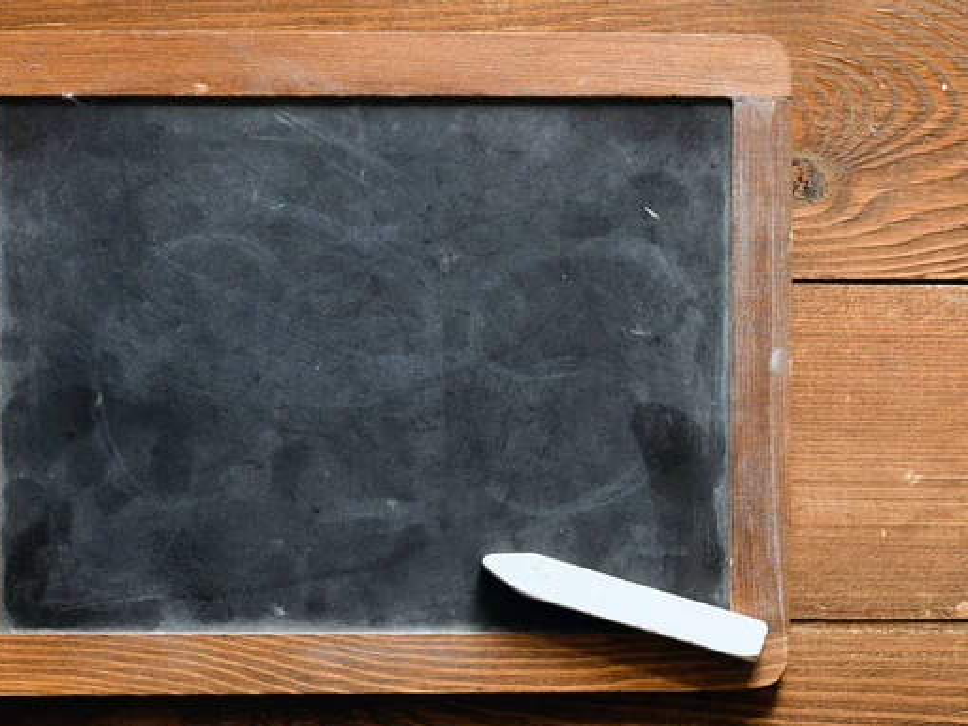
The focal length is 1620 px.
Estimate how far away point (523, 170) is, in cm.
45.9
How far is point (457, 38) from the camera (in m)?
0.455
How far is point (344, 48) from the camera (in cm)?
45.5
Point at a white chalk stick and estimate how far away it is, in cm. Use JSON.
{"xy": [631, 602], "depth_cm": 45.1}
